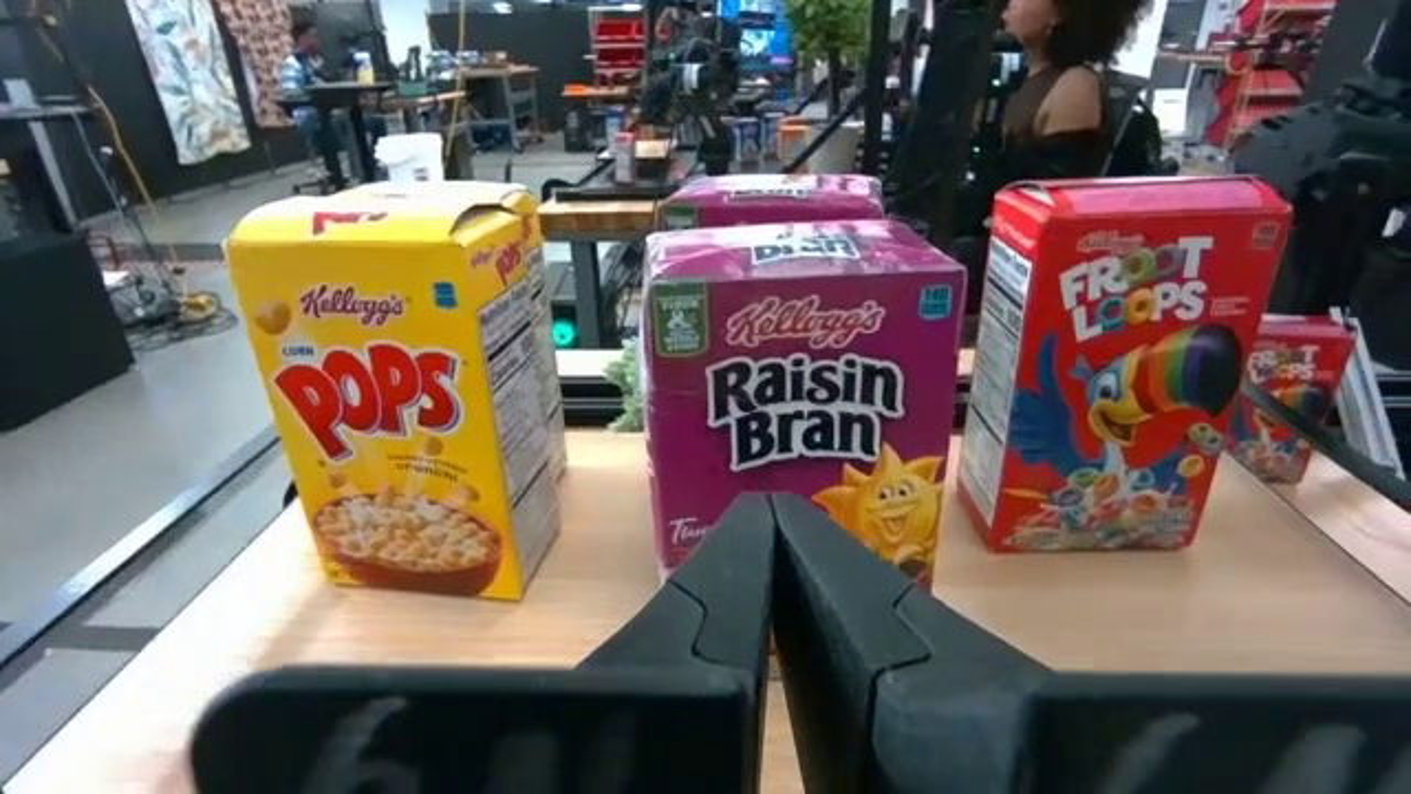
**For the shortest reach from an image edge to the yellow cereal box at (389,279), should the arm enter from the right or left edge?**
left

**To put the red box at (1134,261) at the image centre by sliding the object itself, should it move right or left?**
left

